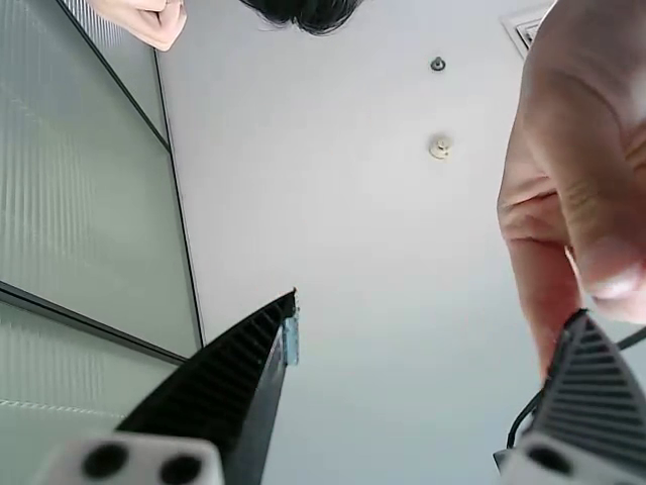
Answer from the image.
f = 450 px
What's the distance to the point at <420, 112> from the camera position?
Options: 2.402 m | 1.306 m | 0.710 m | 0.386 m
1.306 m
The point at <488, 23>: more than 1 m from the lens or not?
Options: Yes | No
Yes
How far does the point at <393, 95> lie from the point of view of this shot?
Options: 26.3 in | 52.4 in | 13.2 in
52.4 in
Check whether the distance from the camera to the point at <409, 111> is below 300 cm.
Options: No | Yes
Yes
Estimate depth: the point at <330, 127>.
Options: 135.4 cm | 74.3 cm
135.4 cm
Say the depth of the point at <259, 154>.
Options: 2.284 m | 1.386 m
1.386 m
